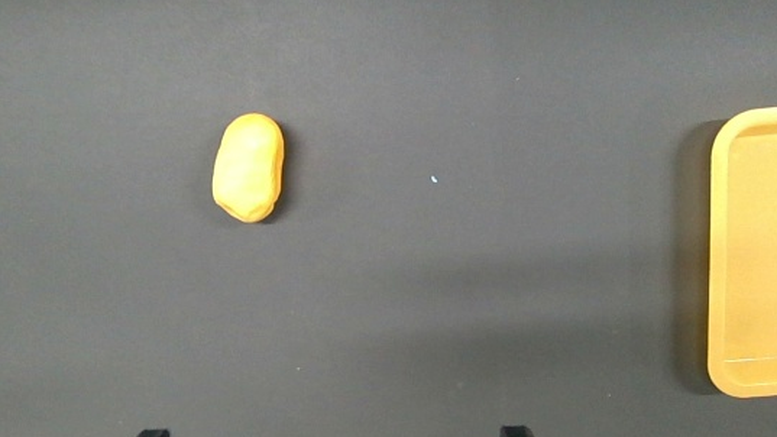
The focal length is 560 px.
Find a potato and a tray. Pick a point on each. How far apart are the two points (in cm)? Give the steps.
Potato: pixel (249, 168), depth ≈ 46.9 cm
Tray: pixel (722, 261), depth ≈ 49.6 cm
Offset in the image plane ≈ 42.2 cm
Depth offset = 49.6 - 46.9 = 2.7 cm
Distance = √(offset in the image plane² + depth offset²) = √(42.2² + 2.7²) = 42.3 cm
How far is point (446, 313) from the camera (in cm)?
54.0
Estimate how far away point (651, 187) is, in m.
0.51
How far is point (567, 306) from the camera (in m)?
0.54
